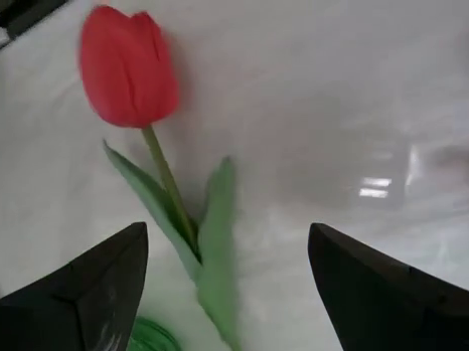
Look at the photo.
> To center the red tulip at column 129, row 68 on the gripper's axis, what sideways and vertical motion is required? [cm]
3.7 cm to the left, 5.4 cm up.
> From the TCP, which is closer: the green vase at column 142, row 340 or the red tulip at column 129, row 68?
The red tulip.
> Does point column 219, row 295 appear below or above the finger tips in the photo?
Below.
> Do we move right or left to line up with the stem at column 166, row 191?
Left.
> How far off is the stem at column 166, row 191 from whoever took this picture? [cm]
15.3 cm.
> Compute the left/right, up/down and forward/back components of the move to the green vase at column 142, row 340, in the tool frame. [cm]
4.1 cm to the left, 8.4 cm down, 3.8 cm forward.
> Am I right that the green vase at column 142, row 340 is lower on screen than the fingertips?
Yes.
